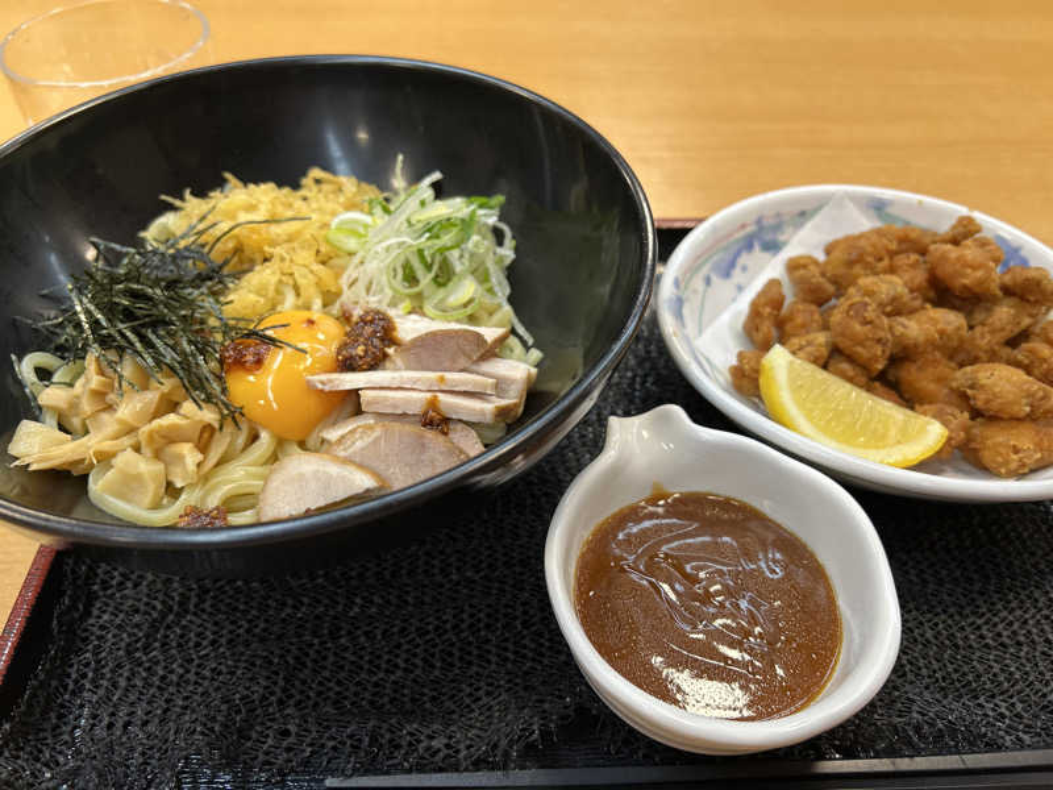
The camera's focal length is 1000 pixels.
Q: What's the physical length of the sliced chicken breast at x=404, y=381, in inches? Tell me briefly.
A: Around 2.3 in, longest side.
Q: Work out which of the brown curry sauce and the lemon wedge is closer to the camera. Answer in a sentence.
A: The brown curry sauce is the nearer one.
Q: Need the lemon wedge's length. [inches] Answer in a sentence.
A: I'd guess 2.4 in.
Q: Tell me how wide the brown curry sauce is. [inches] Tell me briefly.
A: Around 3.0 in across.
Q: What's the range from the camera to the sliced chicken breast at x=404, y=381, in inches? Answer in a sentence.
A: I'd say 12.3 in.
